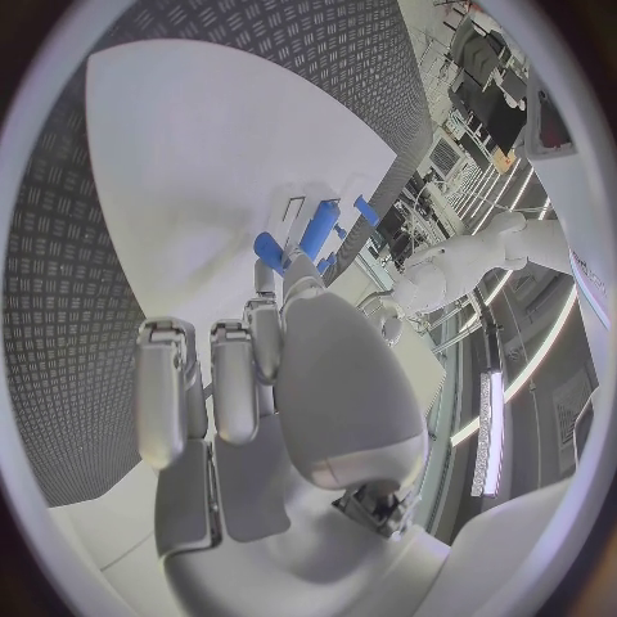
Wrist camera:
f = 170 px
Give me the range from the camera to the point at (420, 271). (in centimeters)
30.5
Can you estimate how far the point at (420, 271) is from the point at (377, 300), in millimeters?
112
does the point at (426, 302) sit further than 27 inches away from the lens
No
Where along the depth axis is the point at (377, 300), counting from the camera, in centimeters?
37.8
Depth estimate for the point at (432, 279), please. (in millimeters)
289
